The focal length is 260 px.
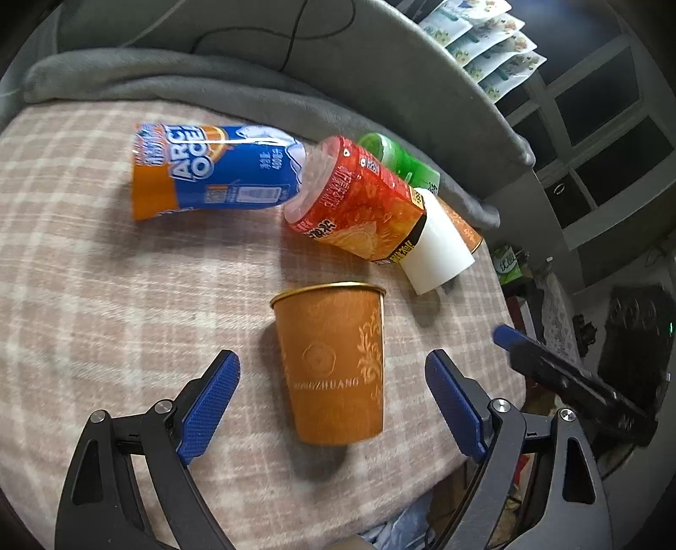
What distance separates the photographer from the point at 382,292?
0.489ft

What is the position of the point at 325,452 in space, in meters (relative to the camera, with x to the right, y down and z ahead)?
(-0.005, 0.120, 0.155)

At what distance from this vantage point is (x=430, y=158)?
387 mm

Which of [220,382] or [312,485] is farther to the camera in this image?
[312,485]

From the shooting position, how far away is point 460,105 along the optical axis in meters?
0.29

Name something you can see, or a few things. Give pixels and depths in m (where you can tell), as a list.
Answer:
- orange cup [334, 364]: 0.121 m
- plaid blanket [106, 296]
- grey blanket roll [190, 81]: 0.183 m

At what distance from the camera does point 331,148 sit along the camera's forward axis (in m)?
0.17

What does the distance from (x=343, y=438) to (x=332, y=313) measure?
65mm

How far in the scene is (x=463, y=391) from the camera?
7.9cm

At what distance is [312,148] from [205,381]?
27.9cm

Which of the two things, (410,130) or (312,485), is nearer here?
(312,485)

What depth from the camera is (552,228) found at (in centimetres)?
61.9

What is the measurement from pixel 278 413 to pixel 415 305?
0.18 metres

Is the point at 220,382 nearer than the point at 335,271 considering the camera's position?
Yes

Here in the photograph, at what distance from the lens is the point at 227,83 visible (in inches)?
8.03

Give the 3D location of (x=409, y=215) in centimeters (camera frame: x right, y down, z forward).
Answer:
(6.1, -5.3, 19.6)

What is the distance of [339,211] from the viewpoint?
172 mm

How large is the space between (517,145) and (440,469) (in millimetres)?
526
